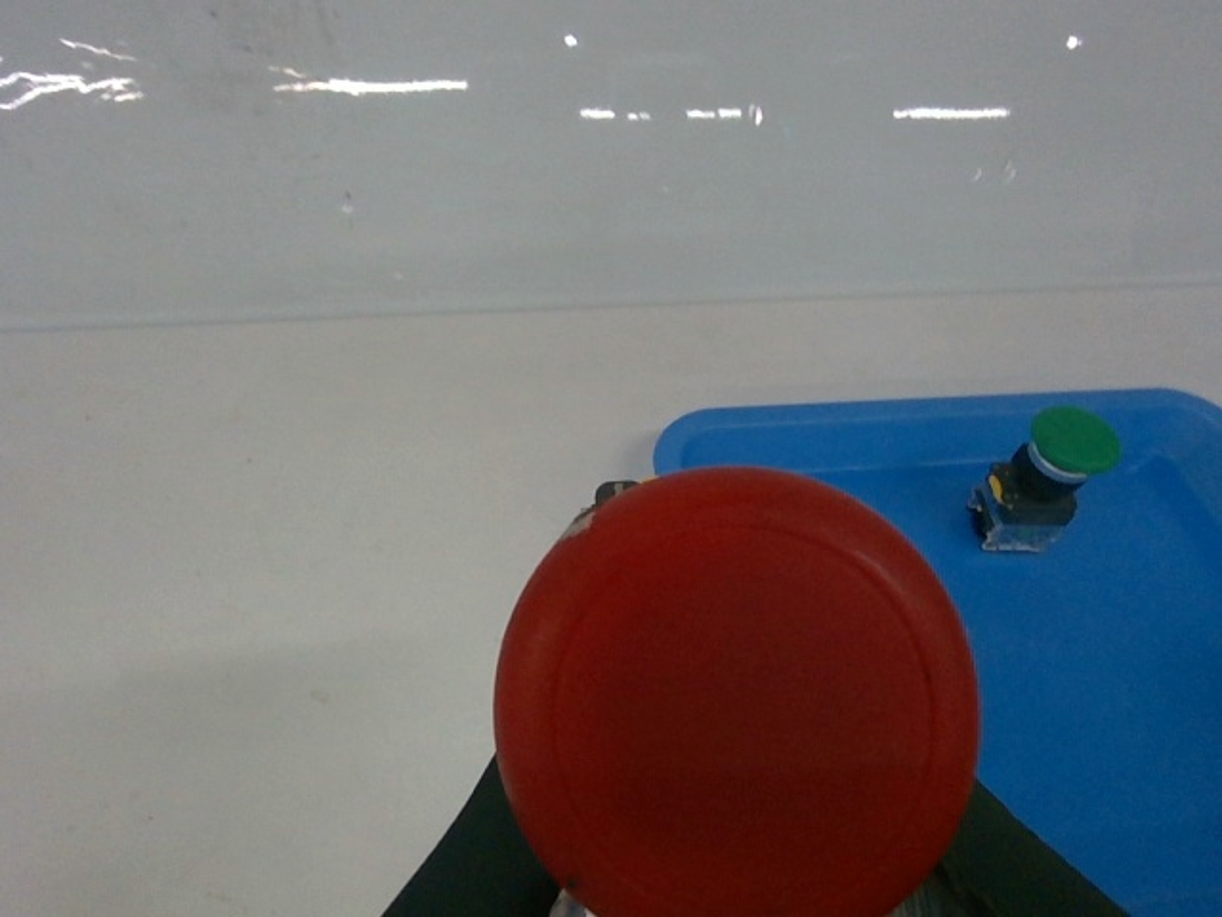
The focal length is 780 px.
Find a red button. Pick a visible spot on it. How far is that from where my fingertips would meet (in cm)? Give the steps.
Where the fingertips would meet: at (698, 656), depth ≈ 10.0 cm
Red button: at (739, 694), depth ≈ 6.3 cm
Ahead = object depth - fingertip depth = 6.3 - 10.0 = -3.7 cm
Right of the fingertips ≈ 0.0 cm
Down from the fingertips ≈ -0.5 cm
Distance = sqrt(ahead^2 + right^2 + down^2) = sqrt((-3.7)^2 + 0.0^2 + (-0.5)^2) = 3.7 cm
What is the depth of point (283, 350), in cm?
46.2
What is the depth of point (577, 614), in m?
0.064
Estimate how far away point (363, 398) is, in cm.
44.1
